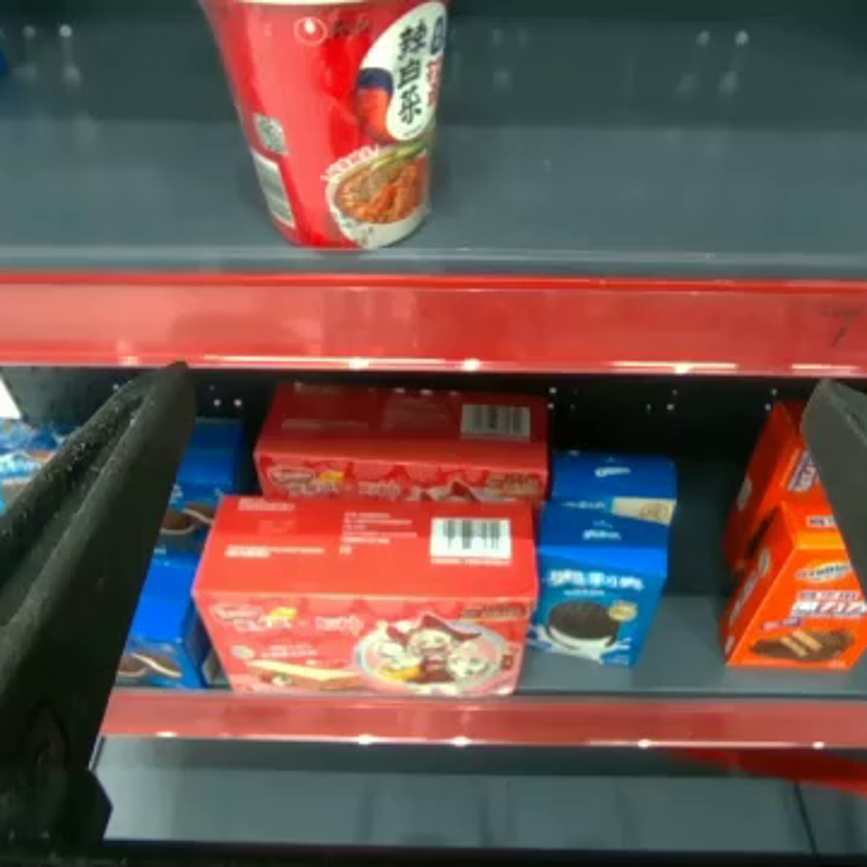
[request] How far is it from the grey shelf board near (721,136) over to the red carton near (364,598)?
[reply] Close to 34.3 centimetres.
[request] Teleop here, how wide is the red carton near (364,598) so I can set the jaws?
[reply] Around 14.5 centimetres, I'd say.
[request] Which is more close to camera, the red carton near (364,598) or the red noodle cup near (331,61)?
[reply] The red noodle cup is in front.
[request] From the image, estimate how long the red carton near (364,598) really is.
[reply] Approximately 22.2 centimetres.
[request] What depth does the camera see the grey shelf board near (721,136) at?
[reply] Its depth is about 40.7 centimetres.
